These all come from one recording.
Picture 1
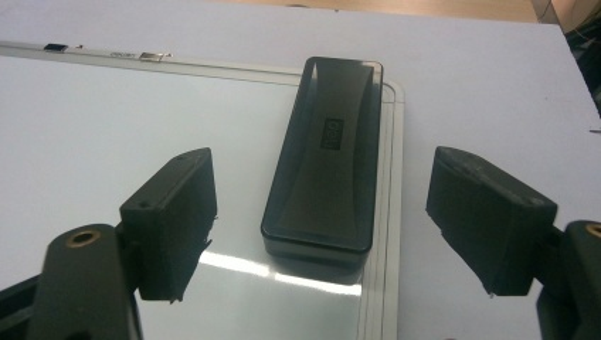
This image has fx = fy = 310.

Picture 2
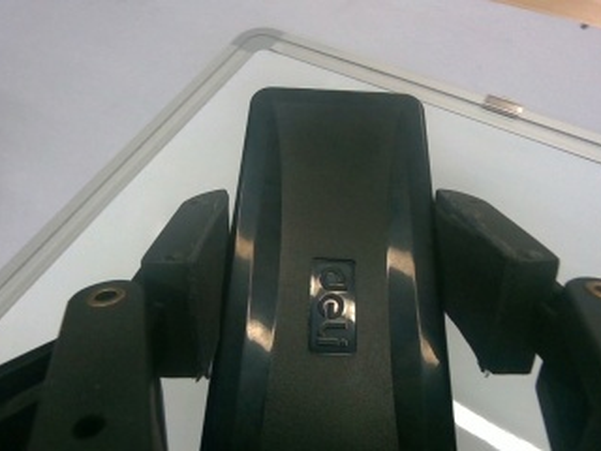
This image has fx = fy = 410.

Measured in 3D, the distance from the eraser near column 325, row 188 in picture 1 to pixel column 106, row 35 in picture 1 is 28.3 centimetres.
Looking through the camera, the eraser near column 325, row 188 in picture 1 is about 14.9 centimetres away.
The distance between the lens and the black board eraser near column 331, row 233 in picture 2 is 8.5 centimetres.
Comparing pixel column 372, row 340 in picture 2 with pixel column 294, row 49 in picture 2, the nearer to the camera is pixel column 372, row 340 in picture 2.
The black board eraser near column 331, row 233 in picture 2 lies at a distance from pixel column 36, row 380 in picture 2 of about 5.7 centimetres.
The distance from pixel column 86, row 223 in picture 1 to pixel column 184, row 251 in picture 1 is 14.0 centimetres.
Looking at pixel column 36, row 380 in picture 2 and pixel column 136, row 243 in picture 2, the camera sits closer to pixel column 36, row 380 in picture 2.
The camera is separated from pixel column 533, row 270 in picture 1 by 7.3 centimetres.
